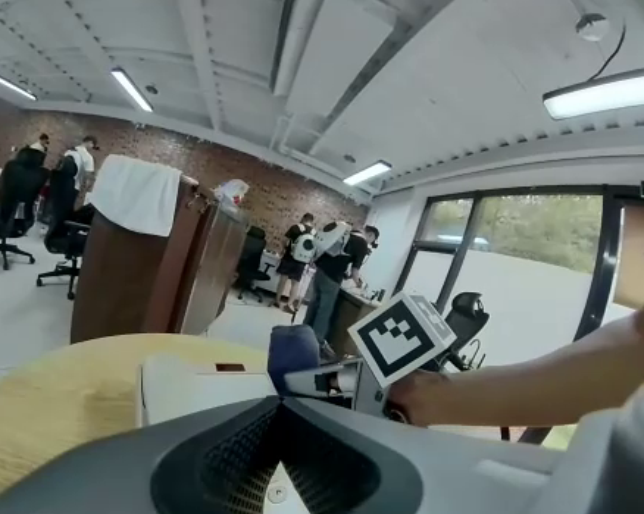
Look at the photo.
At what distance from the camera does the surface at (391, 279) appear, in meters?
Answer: Estimated at 3.555 meters.
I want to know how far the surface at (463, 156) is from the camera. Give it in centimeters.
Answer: I'd estimate 268.9 centimeters.
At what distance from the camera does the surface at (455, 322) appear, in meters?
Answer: Approximately 1.423 meters.
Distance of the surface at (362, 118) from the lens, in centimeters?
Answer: Close to 275.6 centimeters.
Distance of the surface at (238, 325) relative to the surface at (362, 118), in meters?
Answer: I get 2.962 meters.
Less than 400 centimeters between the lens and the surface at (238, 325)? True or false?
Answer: True
